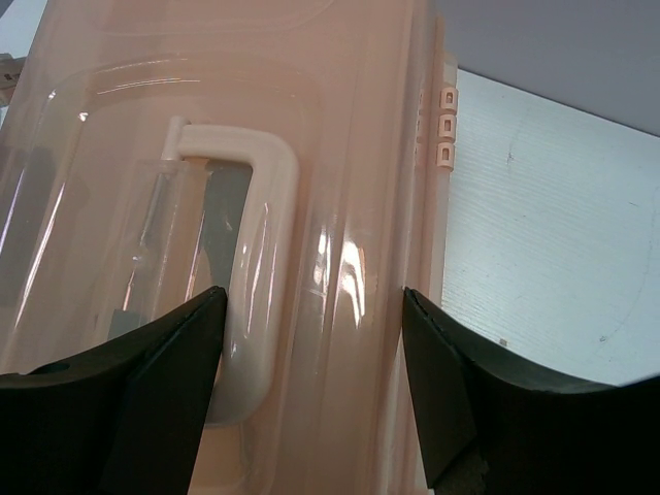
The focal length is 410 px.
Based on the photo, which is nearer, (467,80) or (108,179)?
(108,179)

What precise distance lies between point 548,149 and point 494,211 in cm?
7.5

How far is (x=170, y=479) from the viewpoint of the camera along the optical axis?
9.7 centimetres

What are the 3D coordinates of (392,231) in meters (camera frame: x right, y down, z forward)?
(0.025, -0.009, 0.162)

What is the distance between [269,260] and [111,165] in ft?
0.334

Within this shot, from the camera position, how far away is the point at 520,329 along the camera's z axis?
12.48 inches

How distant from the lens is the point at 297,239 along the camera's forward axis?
162 millimetres

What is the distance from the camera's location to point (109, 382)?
0.228ft

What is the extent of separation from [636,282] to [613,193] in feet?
0.246

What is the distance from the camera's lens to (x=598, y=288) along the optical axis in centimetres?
31.5

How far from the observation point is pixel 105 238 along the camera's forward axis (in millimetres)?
183

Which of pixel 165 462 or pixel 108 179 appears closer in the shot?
pixel 165 462

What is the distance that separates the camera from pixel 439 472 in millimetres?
97

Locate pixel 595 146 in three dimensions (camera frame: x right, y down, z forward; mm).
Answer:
(227, -91, 342)

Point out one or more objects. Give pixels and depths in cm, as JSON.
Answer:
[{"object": "handle", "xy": [263, 206], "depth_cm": 15.4}]

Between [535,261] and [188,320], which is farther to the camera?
[535,261]

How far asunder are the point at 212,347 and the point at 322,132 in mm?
103

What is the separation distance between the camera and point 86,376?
6.7 centimetres
